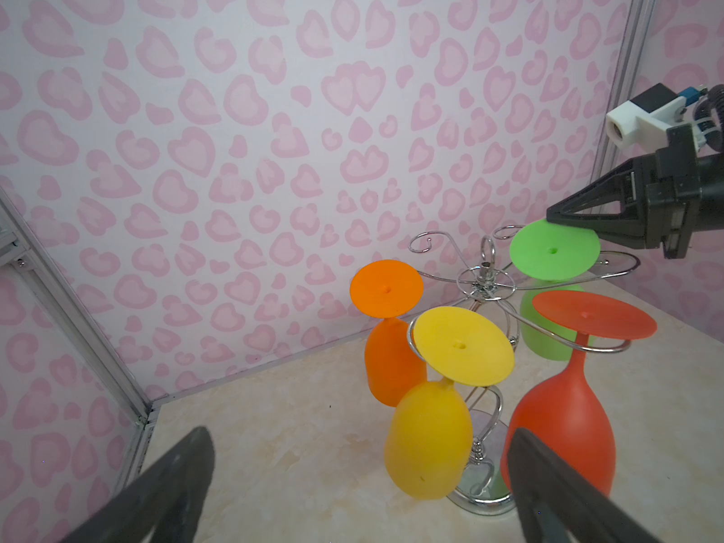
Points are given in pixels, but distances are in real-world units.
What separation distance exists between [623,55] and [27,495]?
129.2 cm

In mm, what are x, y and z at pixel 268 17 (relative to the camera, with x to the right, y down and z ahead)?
(-149, -378, 481)

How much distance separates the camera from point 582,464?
0.246 metres

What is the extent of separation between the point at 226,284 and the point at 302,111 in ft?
1.176

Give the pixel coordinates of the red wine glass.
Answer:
[564, 423]

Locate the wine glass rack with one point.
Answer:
(483,282)

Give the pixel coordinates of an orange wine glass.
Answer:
(391,362)

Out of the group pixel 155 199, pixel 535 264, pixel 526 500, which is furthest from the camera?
pixel 155 199

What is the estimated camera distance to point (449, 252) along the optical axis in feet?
2.516

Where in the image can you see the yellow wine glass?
(427, 441)

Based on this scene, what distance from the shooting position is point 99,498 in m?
0.540

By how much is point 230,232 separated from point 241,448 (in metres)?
0.380

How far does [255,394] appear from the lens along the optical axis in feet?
2.132

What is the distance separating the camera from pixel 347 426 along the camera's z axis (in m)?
0.562

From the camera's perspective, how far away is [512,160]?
2.323 ft

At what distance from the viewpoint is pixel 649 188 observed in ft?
0.788

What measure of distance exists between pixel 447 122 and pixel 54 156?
68.8 cm

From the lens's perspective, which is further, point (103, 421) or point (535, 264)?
point (103, 421)

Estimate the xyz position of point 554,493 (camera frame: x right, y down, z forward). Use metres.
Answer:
(0.046, 0.049, 0.073)

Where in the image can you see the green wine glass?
(554, 249)

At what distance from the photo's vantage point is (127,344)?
0.625 metres

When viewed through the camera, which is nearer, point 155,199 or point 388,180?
point 155,199
